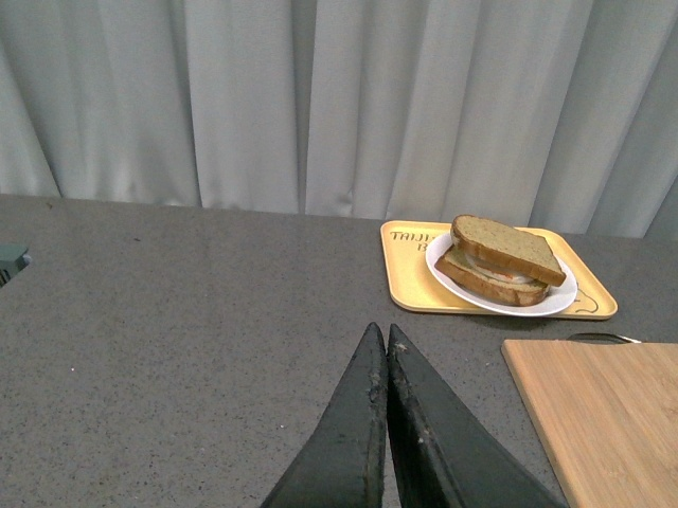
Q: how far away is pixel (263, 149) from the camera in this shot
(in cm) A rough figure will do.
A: 69 cm
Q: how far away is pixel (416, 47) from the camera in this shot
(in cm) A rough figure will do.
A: 59 cm
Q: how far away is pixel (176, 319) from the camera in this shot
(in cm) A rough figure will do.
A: 50 cm
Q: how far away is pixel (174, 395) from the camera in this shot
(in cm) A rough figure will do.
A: 41 cm
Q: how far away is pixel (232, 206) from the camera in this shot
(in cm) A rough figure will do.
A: 75 cm
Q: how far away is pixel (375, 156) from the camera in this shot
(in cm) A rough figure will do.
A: 69 cm
